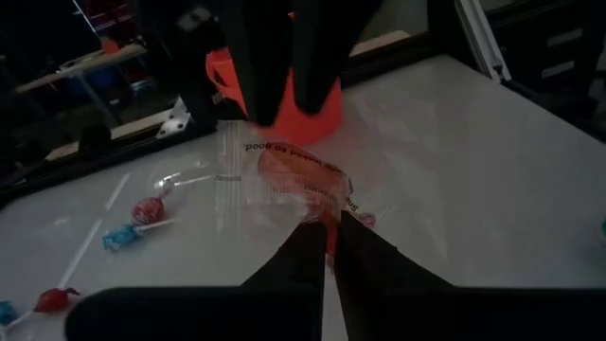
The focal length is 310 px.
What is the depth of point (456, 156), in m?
0.269
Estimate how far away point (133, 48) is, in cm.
226.8
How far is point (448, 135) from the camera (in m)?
0.294
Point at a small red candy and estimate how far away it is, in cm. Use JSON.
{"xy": [148, 211], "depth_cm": 32.0}
